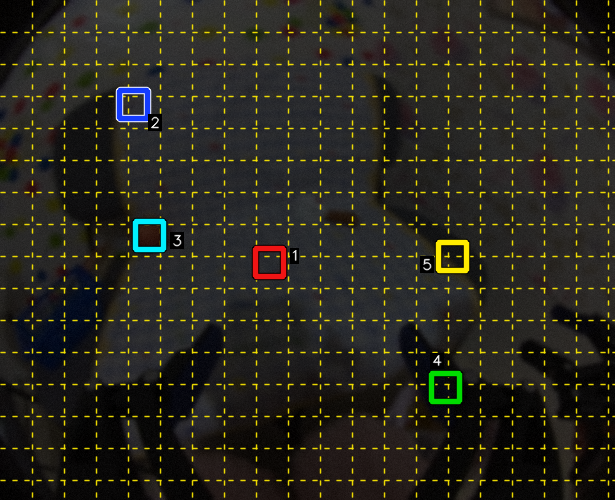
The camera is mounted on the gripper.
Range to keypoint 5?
38.6cm from the camera.

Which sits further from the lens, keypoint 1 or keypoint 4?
Keypoint 1 is deeper.

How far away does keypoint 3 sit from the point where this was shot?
It's roughly 36.2cm from the lens.

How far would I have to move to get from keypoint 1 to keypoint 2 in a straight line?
41.7cm or so.

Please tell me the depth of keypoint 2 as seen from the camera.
About 28.3cm.

